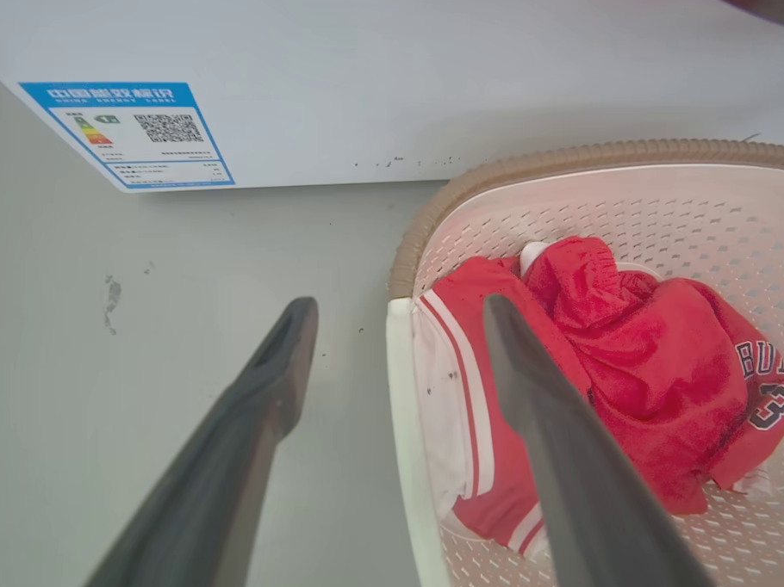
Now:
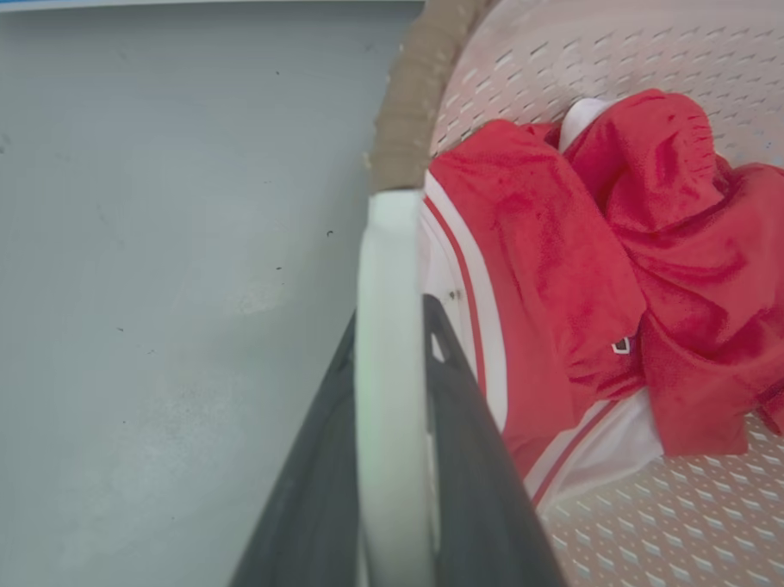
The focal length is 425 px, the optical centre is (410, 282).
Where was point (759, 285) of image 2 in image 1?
[674, 364]
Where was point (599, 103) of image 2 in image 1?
[542, 245]
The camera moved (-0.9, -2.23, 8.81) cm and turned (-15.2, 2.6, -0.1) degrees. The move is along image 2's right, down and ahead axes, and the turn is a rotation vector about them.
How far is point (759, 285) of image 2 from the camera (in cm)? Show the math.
Match in image 1: (674, 364)
Lens distortion: too large to triangulate
Depth ≈ 20.4 cm
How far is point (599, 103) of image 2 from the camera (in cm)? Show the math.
Match in image 1: (542, 245)
Lens distortion: small
With the camera's turn undone = (542, 245) rotated by (15.2, -2.6, 0.1) degrees = (529, 127)
Shift in x = 529 - 599 = -70 px
Pixels from centre = 529 - 410 = 119 px
Depth = (focal length * move right - pixels from centre * move ahead) / shift = (425 * (-0.9) - 119 * 8.81) / (-70) = (-382.5 - 1048.39) / (-70) = -1430.89 / (-70) = 20.4 cm
